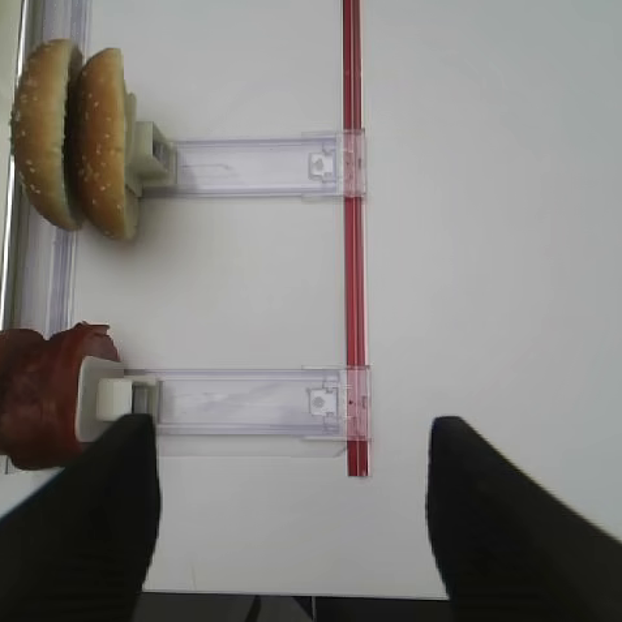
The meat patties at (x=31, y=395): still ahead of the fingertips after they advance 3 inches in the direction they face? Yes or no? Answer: yes
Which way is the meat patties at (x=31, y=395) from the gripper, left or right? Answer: left
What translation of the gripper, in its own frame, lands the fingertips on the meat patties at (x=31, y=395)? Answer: 4.6 inches to the left, 3.0 inches down, 5.9 inches forward
